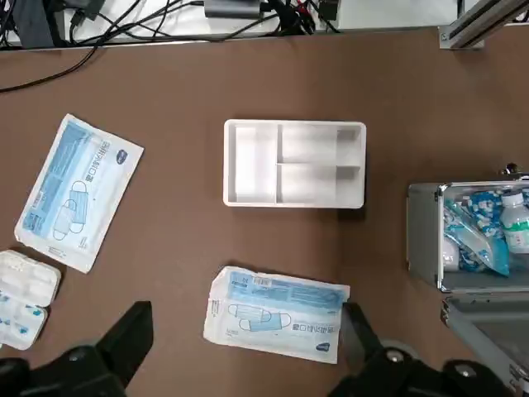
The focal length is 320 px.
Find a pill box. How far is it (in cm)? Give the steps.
Pixel: (28, 281)
Edges: (30, 258), (30, 346)
Apparent size = 346 - 258 = 88 px
True size ~ 15.9 cm
Distance from the camera = focal length * true size / apparent size = 320 * 15.9 / 88 = 57.8 cm
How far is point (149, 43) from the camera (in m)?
0.562
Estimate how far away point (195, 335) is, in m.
0.581
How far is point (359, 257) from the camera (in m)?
0.575
